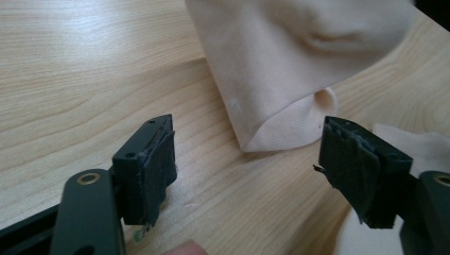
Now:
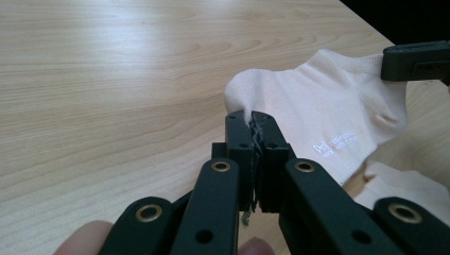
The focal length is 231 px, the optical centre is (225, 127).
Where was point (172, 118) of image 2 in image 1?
[82, 92]
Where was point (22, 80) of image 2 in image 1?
out of view
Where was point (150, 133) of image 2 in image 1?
[38, 120]
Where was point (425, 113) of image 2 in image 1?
[427, 59]
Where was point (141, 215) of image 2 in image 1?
on the gripper
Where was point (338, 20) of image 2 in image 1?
out of view
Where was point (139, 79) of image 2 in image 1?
[24, 34]
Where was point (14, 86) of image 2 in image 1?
out of view
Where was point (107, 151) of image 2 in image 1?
out of view
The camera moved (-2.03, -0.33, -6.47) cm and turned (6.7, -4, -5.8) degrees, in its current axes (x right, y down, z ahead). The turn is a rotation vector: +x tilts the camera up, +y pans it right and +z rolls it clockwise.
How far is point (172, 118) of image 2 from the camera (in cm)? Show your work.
In image 1: (82, 92)
Lens distortion: small
With the camera's turn undone = (82, 92) rotated by (-6.7, 4, 5.8) degrees = (108, 107)
Disparity in x = 108 - 172 = -64 px
Pixels from centre = 108 - 225 = -117 px
Depth = (focal length · move right - pixels from centre · move ahead) / disparity = (231 · (-2.03) - (-117) · (-6.47)) / (-64) = (-468.93 - 756.99) / (-64) = -1225.92 / (-64) = 19.2 cm
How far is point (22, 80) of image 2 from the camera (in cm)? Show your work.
In image 1: out of view, so can't triangulate
Depth by eye ≈ 16.8 cm
